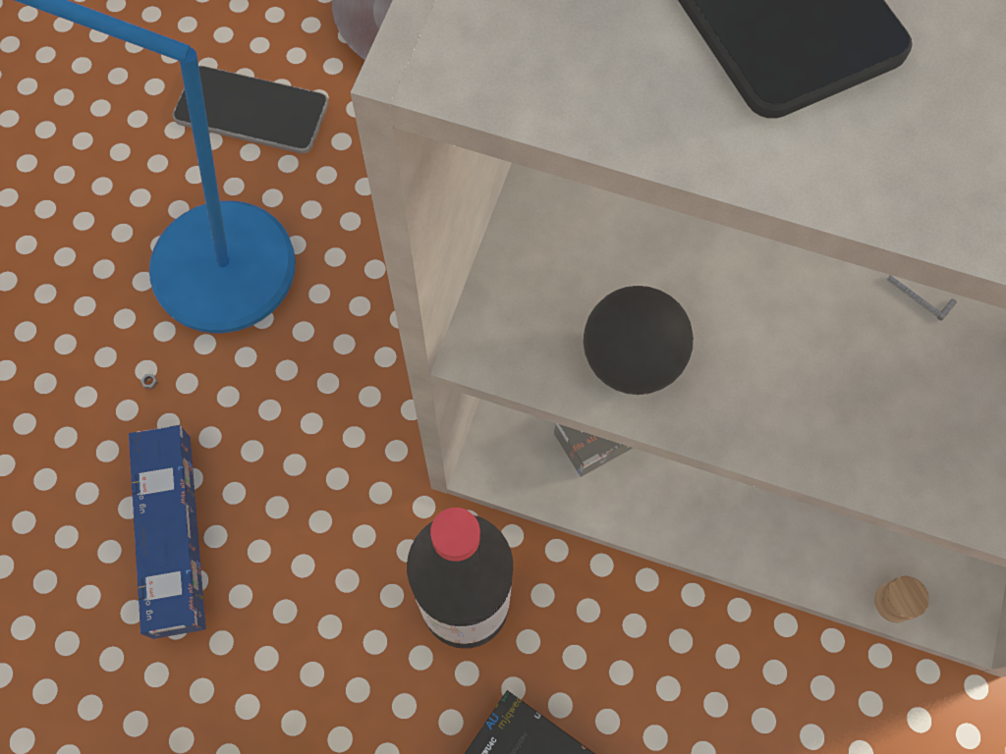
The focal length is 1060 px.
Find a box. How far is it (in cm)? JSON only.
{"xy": [166, 533], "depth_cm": 91.0}
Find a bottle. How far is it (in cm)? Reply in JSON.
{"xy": [461, 577], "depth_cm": 70.4}
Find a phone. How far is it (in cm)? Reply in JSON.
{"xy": [257, 110], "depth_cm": 109.3}
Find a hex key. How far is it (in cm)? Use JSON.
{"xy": [922, 301], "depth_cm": 69.3}
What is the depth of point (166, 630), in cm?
88.9
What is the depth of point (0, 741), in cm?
88.5
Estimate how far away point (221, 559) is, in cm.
94.0
